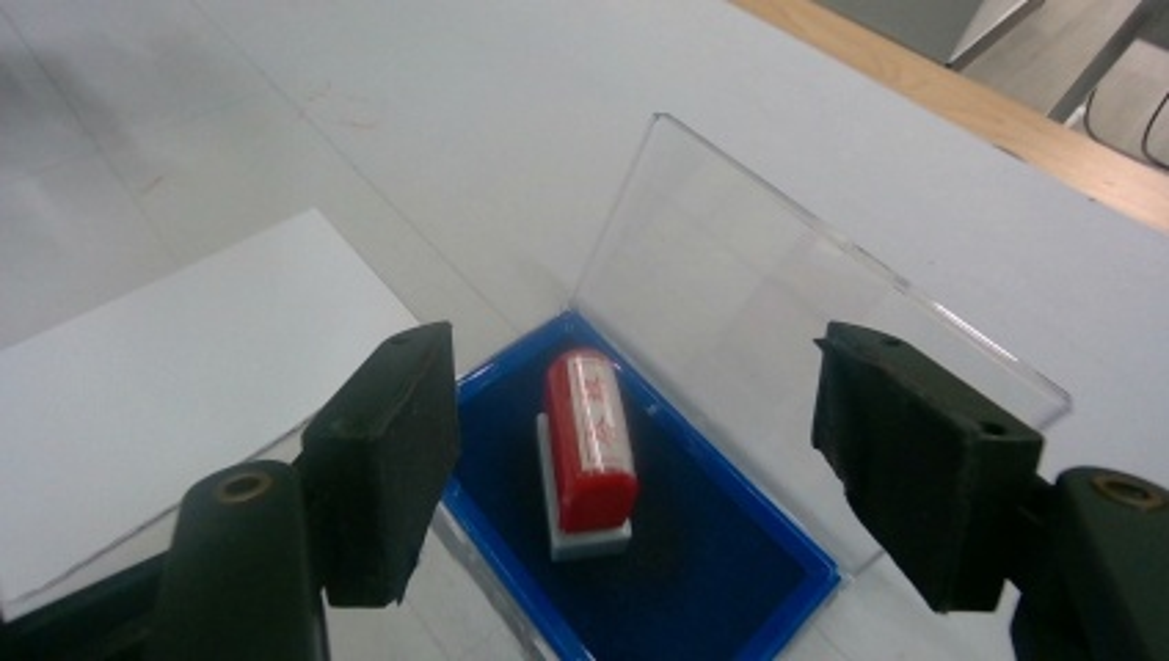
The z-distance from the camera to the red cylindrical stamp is 6 inches.
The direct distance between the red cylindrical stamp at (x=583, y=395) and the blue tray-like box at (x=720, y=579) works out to 3 inches.
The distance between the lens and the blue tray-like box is 7 inches.
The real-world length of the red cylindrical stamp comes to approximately 2 inches.
